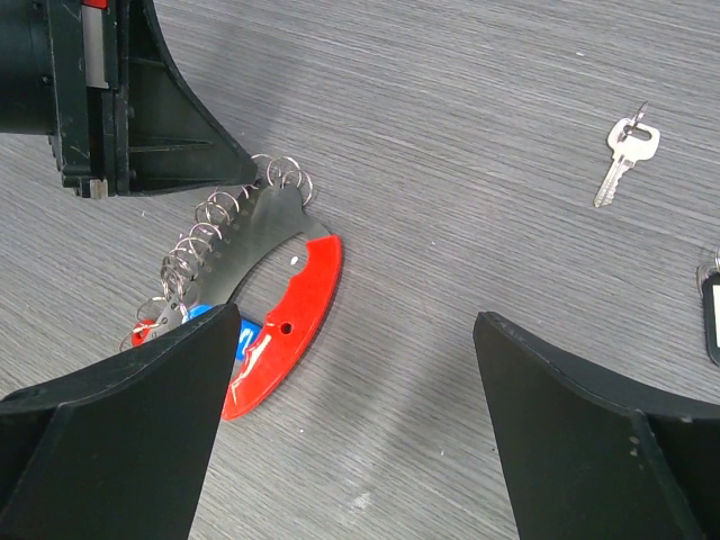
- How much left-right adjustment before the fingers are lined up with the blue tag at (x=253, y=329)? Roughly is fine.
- 6 cm left
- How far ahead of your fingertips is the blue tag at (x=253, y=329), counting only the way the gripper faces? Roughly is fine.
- 5 cm
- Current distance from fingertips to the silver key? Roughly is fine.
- 19 cm
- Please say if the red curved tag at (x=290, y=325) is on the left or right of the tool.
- Left
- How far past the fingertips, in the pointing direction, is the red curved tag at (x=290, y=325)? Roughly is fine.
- 5 cm
